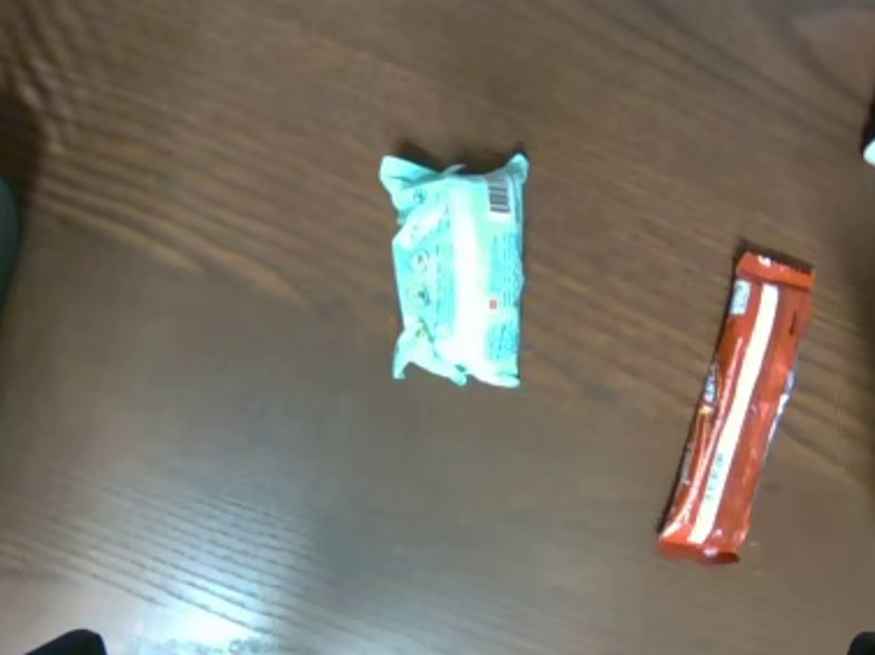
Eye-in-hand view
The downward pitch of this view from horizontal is 85°.
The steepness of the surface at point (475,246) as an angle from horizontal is 9°.
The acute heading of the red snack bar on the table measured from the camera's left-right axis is 74°.
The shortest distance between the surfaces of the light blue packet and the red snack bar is 10.8 cm.
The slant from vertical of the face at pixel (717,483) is 89°.
